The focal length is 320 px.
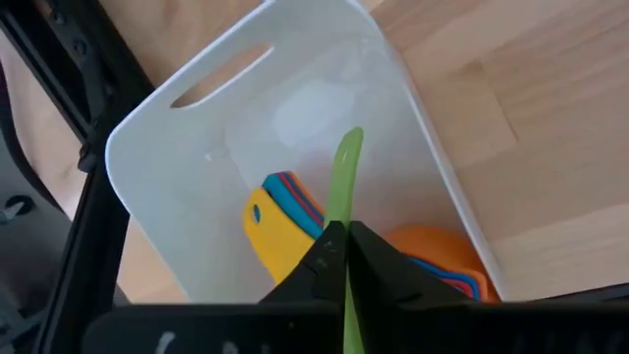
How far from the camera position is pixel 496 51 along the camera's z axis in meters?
0.152

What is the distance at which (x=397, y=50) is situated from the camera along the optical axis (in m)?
0.166

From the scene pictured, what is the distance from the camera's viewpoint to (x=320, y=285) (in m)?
0.061

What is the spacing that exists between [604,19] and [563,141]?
54 millimetres

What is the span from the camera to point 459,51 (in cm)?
15.7

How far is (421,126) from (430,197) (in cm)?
4.3

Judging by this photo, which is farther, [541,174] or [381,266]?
[541,174]

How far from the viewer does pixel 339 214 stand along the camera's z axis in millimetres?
112

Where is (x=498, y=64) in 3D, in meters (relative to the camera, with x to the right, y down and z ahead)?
(0.088, -0.056, 0.153)

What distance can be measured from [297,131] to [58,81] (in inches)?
7.62

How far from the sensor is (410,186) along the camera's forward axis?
19.2cm

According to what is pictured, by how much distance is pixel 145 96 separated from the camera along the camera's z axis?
0.207 m

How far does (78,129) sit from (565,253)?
13.88 inches

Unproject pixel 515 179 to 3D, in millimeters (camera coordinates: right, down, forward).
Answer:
(107, 0, 170)

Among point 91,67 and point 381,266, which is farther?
point 91,67

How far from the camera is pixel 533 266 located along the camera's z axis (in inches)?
7.28

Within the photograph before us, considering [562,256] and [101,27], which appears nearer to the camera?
[562,256]
